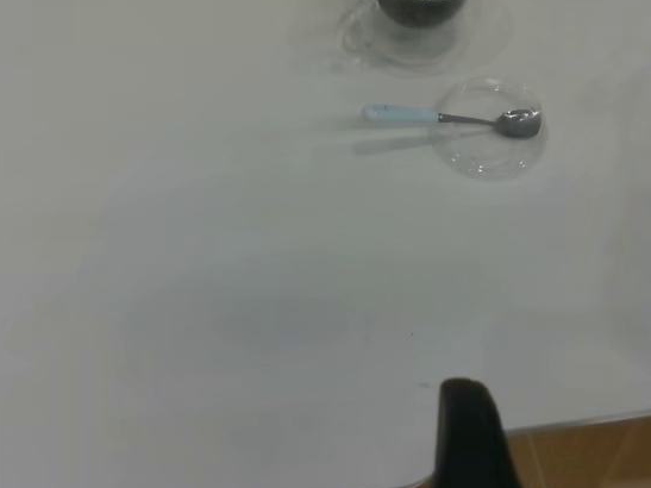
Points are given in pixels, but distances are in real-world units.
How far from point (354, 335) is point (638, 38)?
349 millimetres

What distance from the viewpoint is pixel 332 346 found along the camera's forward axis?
0.479 meters

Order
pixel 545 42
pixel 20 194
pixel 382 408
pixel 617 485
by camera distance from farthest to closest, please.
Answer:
pixel 617 485 → pixel 545 42 → pixel 20 194 → pixel 382 408

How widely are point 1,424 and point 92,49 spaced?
0.965 ft

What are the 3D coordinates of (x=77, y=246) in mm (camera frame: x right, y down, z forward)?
(-170, 2, 508)

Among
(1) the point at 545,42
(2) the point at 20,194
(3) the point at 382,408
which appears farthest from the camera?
(1) the point at 545,42

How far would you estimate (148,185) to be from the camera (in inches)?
20.90

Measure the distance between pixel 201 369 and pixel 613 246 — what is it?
11.70 inches

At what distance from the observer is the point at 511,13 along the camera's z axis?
60.9 cm

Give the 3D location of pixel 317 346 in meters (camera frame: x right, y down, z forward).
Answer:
(-0.005, 0.068, 0.479)

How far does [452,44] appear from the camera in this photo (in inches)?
23.35

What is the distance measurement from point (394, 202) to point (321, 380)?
0.142 m

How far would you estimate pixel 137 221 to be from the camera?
20.38 inches

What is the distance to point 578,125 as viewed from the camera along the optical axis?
0.559 metres

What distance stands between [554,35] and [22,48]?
423 mm

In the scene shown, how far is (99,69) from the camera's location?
57.6 cm

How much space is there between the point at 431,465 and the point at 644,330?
17.3 cm

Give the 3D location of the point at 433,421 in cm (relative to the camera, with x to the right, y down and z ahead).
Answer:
(6.9, 11.3, 45.8)

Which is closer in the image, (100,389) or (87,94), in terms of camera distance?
(100,389)

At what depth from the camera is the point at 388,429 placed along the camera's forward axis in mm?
455

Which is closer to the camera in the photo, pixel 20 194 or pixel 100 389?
pixel 100 389

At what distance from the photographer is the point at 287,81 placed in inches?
22.61
